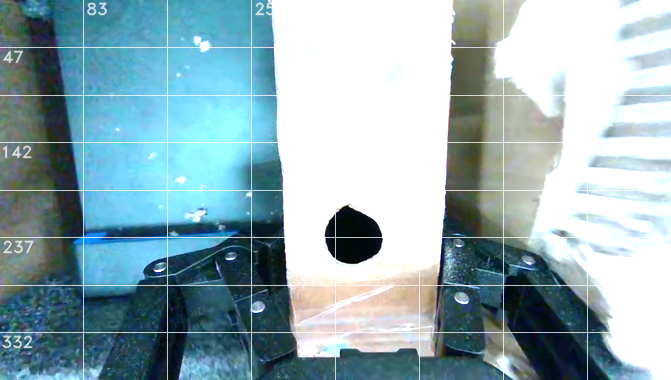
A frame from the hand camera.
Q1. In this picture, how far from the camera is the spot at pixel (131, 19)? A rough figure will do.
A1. It's roughly 20 centimetres from the lens.

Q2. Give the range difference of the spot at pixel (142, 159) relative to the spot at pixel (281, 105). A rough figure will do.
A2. The spot at pixel (142, 159) is farther by 12 centimetres.

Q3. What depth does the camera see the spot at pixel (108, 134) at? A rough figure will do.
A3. I'd estimate 22 centimetres.

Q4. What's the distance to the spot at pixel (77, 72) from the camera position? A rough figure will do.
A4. Depth: 21 centimetres.

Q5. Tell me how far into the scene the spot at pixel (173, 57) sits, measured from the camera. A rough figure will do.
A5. It's roughly 21 centimetres from the lens.

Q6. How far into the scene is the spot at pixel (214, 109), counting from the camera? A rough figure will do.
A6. The spot at pixel (214, 109) sits about 22 centimetres away.

